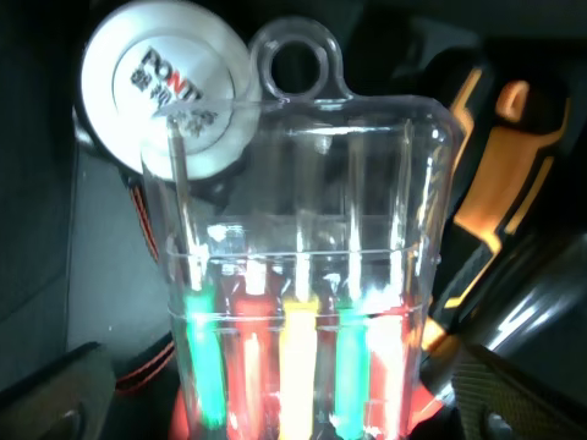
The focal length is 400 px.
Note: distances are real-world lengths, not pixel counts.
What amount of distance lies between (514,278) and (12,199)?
0.16m

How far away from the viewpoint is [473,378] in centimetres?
8.6

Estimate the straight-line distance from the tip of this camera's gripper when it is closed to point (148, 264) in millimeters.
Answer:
81

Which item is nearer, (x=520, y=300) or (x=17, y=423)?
(x=17, y=423)

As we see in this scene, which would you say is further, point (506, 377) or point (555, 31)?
point (555, 31)

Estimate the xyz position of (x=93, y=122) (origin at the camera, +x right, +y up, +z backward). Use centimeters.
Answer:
(-4.9, 2.4, -9.6)

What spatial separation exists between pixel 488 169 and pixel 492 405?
78mm

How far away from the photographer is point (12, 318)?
123 mm

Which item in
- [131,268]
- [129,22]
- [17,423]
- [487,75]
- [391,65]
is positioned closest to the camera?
[17,423]

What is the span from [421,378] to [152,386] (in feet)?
0.37

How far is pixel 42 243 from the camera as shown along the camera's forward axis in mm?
132

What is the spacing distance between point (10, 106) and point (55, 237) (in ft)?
0.17

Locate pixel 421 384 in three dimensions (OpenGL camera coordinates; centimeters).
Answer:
(4.6, -5.9, -14.4)

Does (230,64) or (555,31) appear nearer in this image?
(230,64)

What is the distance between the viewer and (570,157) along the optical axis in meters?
0.14

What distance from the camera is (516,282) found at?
12.8 cm

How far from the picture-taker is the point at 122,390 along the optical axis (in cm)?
17.2

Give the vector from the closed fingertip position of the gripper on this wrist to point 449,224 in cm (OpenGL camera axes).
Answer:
(5.7, 3.3, -4.4)

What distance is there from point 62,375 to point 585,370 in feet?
0.45

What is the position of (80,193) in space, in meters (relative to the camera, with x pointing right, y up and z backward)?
(-0.079, 0.010, -0.144)

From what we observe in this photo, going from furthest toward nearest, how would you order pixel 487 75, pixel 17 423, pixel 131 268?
pixel 131 268 > pixel 487 75 > pixel 17 423

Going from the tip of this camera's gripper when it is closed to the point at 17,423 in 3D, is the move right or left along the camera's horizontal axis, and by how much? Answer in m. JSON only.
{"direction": "left", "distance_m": 0.041}

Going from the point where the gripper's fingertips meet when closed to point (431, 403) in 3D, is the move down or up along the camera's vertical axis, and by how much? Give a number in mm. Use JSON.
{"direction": "down", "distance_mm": 32}

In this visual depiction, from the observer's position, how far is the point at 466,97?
111 mm

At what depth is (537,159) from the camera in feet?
0.40

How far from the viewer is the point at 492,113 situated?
0.418 ft

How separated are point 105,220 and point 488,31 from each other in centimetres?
14.7
